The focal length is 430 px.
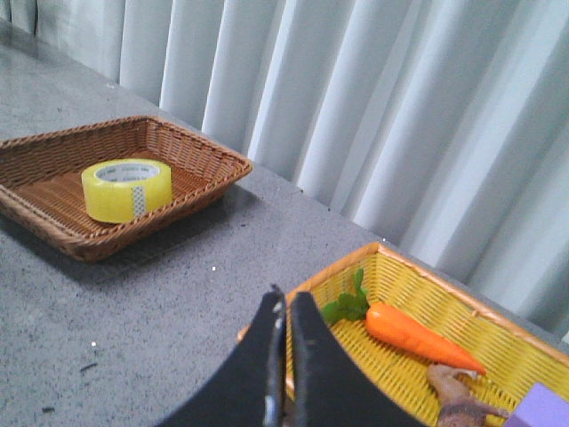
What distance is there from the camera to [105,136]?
0.703 metres

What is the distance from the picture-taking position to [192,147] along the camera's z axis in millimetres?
744

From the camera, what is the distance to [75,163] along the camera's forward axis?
26.21 inches

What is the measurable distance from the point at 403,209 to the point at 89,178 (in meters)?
0.498

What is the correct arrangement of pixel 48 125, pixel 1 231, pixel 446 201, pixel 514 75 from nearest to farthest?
pixel 1 231 → pixel 514 75 → pixel 446 201 → pixel 48 125

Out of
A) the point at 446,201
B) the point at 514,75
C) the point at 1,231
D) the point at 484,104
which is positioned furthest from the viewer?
the point at 446,201

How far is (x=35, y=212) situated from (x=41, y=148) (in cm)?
18.6

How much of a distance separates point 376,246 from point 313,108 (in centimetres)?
33.8

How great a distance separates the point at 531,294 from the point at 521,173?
7.38 inches

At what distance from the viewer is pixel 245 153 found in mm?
931

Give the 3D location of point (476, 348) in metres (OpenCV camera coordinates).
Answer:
(0.225, 0.171, 0.522)

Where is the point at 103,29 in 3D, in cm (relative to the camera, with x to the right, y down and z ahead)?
(-43.6, -41.3, 103.9)

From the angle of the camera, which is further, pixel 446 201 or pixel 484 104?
pixel 446 201

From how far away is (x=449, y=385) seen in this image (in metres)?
0.447

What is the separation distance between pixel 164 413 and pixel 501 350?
377 mm

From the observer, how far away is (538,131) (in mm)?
616

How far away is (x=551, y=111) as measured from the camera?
0.604 meters

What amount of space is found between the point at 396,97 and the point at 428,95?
0.063m

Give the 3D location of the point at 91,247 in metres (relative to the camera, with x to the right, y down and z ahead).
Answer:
(-0.212, 0.047, 0.472)

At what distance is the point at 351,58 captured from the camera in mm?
714

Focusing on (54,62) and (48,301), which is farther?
(54,62)

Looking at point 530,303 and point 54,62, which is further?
point 54,62

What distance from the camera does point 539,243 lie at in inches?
25.80
